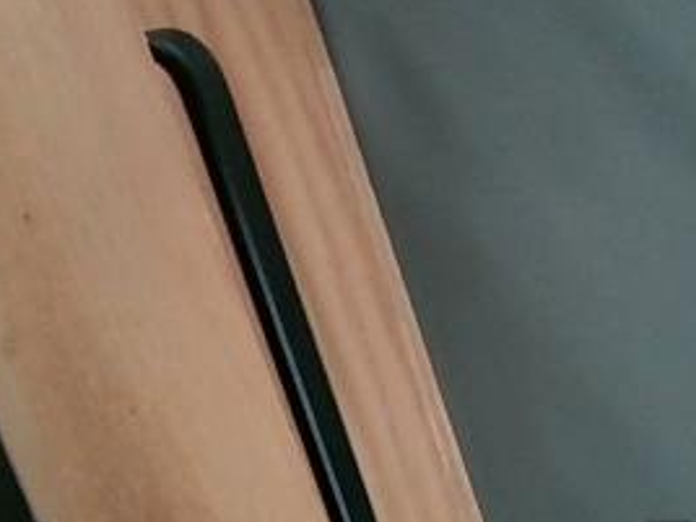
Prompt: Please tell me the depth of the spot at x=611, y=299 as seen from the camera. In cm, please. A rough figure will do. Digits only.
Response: 36

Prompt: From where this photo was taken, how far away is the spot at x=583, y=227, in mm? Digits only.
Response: 358

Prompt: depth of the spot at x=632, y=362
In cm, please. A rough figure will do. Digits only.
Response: 37

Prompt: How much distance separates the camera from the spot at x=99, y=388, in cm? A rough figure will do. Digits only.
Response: 19

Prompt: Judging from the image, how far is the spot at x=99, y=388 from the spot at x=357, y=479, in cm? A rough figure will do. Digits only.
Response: 11

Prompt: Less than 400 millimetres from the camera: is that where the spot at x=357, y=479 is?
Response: yep

